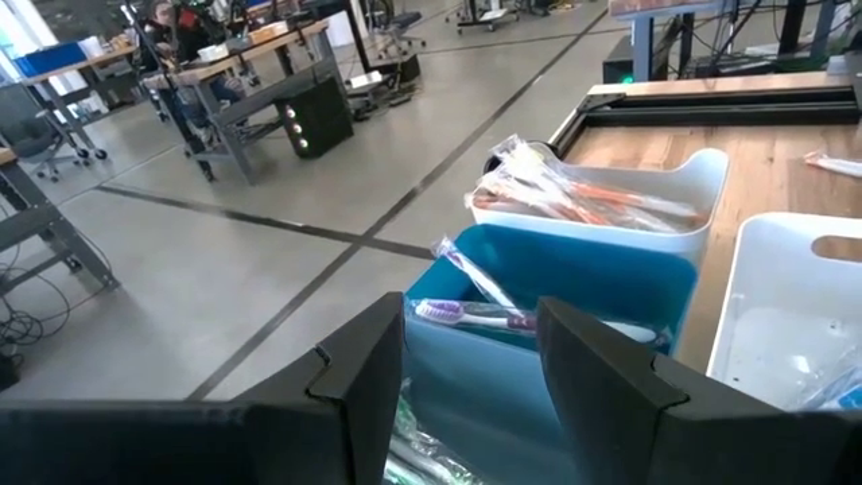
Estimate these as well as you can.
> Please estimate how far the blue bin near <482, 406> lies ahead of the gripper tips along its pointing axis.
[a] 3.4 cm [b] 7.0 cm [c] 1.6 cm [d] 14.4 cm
d
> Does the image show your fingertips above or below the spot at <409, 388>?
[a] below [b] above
b
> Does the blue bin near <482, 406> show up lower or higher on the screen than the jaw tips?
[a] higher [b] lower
b
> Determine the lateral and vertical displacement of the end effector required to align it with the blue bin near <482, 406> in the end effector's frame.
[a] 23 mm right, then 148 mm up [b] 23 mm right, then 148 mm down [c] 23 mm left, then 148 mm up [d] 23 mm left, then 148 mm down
b
